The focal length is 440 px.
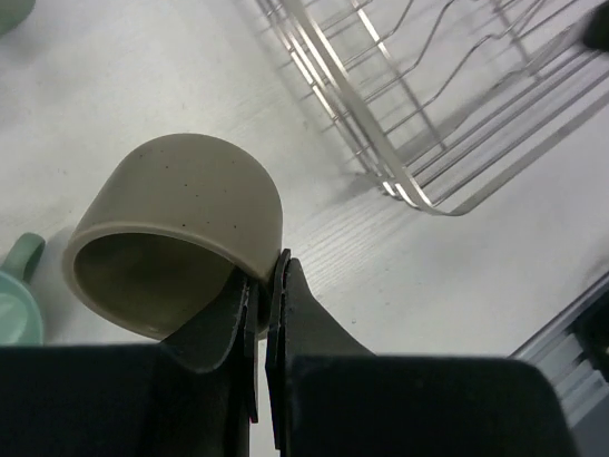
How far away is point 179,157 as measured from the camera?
0.415ft

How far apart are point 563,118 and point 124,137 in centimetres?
39.2

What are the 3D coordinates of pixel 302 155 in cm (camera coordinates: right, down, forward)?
(-0.2, -5.8, 34.2)

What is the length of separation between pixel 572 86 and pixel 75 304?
47.2 centimetres

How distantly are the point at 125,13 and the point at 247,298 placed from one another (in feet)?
0.929

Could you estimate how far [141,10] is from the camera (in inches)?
12.04

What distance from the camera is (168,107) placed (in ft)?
1.028

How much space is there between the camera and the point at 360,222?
358mm

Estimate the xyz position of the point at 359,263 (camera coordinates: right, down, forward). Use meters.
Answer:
(0.044, 0.028, 0.359)

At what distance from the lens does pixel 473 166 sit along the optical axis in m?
0.387

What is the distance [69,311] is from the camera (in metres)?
0.300

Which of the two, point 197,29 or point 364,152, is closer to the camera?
point 197,29

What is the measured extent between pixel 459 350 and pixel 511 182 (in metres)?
0.159

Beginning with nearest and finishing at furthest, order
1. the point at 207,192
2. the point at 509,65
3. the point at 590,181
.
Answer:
the point at 207,192, the point at 509,65, the point at 590,181

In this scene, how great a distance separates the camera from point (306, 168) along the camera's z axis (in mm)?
344

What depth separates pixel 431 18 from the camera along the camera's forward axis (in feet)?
1.206

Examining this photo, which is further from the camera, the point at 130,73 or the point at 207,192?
the point at 130,73

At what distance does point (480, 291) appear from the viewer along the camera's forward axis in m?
0.392

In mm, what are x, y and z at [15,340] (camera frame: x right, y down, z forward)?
(-199, 77, 291)

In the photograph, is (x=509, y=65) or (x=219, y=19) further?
(x=509, y=65)

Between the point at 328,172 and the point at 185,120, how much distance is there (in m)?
0.118

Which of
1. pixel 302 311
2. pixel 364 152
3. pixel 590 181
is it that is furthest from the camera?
pixel 590 181
